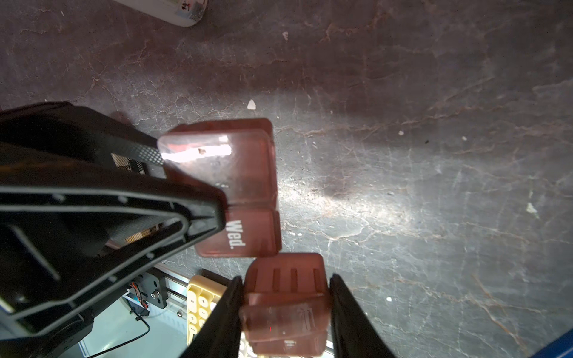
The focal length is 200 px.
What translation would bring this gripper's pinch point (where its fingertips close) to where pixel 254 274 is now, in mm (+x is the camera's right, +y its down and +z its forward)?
(-12, -8, -4)

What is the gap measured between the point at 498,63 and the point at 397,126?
0.200ft

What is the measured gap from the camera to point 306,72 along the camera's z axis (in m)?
0.160

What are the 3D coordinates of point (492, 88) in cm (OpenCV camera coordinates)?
(13.0, -5.0, 12.5)

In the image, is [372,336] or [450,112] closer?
[372,336]

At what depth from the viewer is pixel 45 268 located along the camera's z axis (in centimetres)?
7.0

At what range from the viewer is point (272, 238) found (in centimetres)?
8.8

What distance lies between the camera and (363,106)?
153 mm

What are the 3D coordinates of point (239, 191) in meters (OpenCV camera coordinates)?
(-0.017, 0.007, 0.078)

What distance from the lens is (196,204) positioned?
7.2cm

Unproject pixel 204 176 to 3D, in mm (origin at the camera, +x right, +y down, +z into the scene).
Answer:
(-29, 1, 75)

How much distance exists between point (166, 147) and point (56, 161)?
32 millimetres

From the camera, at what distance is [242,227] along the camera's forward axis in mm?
85

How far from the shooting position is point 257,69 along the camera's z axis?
0.174 meters

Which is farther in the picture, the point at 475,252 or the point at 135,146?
the point at 475,252

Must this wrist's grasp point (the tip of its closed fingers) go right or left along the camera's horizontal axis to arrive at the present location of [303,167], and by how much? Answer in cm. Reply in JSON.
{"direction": "right", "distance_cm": 1.9}

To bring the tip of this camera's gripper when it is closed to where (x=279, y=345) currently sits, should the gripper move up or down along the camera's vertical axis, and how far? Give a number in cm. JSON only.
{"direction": "down", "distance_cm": 1.7}

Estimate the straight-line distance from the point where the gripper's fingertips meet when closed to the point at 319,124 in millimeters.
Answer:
120

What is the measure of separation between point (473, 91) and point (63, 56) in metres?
0.437

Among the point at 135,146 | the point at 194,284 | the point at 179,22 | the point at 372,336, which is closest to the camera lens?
the point at 372,336

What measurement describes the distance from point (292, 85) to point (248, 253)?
0.130 m

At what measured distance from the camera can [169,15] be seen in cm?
17.0

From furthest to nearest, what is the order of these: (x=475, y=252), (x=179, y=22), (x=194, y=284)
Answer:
(x=194, y=284) → (x=179, y=22) → (x=475, y=252)

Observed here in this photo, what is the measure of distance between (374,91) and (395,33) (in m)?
0.035

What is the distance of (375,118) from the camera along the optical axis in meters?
0.153

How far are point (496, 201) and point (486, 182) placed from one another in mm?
15

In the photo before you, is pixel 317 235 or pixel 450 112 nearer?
pixel 450 112
